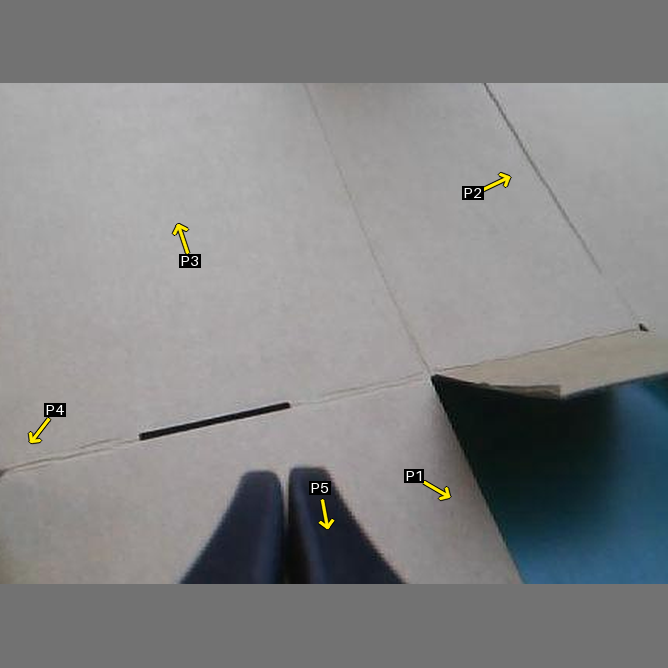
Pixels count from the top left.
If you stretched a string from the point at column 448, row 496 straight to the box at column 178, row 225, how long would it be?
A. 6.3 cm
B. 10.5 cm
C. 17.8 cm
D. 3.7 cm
C.
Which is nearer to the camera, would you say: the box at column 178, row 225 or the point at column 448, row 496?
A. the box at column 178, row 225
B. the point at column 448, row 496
B.
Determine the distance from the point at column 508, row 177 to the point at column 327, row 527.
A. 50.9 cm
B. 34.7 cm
B.
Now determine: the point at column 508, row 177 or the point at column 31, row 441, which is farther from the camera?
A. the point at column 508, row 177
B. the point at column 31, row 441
A.
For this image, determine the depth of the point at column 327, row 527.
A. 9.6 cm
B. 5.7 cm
A.
